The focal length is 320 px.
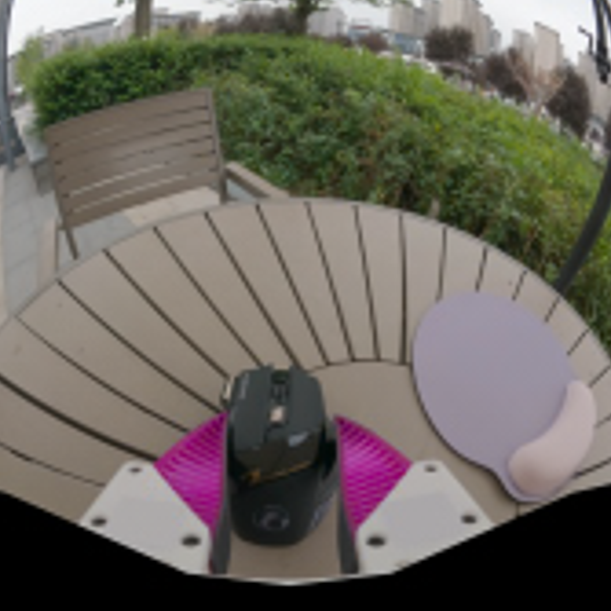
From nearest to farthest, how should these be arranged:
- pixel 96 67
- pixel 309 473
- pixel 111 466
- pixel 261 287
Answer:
pixel 309 473
pixel 111 466
pixel 261 287
pixel 96 67

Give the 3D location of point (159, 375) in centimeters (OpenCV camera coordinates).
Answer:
(-12.0, 5.8, 24.1)

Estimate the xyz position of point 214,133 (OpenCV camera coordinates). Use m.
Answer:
(-0.252, -0.482, 0.780)

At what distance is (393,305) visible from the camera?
329 mm

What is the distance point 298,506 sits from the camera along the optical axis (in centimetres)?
13.3

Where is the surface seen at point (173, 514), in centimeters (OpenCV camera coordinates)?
(-3.7, 6.1, 7.2)

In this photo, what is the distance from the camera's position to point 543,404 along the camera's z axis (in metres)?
0.246

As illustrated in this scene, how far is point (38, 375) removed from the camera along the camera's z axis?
21.0cm

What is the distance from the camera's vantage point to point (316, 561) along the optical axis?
6.14 inches

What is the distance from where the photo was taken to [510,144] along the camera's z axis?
1320mm

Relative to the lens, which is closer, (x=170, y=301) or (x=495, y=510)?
(x=495, y=510)

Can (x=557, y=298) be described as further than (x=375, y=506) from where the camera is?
Yes

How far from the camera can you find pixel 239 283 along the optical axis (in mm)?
327

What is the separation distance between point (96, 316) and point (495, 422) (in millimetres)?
391

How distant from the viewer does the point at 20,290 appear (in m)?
1.220

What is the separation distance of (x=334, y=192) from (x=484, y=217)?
897 millimetres

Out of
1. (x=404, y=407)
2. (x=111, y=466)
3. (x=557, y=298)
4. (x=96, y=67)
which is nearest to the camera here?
(x=111, y=466)

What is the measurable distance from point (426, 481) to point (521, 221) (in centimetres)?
147.9

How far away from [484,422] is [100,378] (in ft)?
1.089

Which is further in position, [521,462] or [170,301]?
[170,301]

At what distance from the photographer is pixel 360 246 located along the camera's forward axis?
40.0 cm

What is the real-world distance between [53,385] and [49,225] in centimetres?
62.3

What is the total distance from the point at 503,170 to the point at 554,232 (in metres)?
0.370
